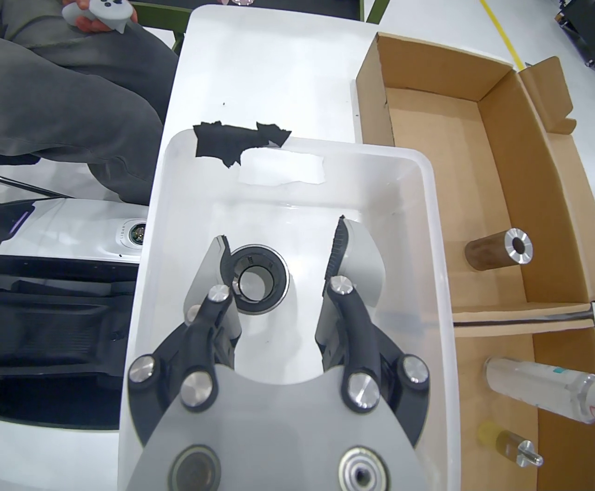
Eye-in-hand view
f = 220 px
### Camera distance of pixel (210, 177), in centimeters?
20.8 centimeters

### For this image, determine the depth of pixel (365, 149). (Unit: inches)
6.6 inches

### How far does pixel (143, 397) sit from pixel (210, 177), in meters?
0.182 meters

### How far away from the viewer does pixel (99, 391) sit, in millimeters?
442 millimeters

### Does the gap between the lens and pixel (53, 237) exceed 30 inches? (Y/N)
N

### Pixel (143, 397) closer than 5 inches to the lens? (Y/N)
Y

